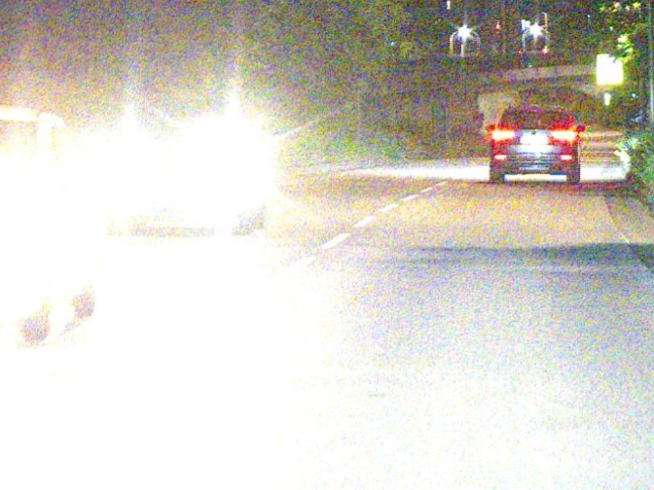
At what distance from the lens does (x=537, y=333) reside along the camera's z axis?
2198cm

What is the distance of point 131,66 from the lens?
6878cm

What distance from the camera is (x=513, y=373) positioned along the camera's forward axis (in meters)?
19.0

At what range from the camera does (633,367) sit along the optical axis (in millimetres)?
19427

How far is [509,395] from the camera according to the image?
17.6 metres

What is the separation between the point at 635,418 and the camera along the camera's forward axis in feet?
53.8

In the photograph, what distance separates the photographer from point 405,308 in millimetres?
24820

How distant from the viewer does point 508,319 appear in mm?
23692

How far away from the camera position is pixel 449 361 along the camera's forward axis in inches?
782
